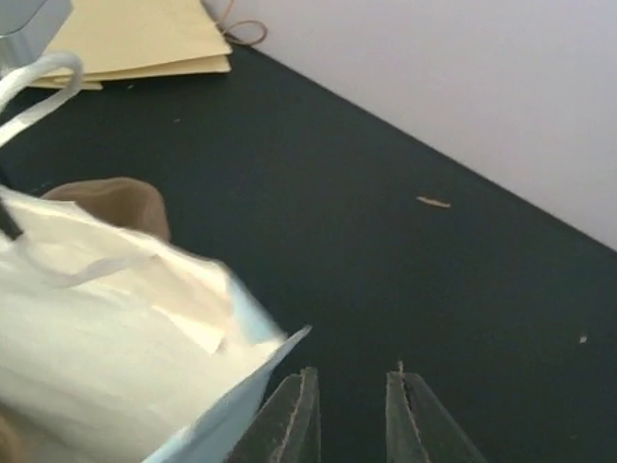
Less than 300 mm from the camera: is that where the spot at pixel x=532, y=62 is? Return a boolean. false
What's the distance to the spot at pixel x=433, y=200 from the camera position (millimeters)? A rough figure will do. about 637 mm
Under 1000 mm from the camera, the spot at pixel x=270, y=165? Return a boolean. true
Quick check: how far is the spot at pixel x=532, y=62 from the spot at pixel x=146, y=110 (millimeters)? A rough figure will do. about 457 mm
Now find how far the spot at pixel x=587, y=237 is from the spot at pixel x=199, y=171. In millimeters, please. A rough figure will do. about 472 mm
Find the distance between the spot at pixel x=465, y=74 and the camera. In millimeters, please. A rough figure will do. about 637 mm
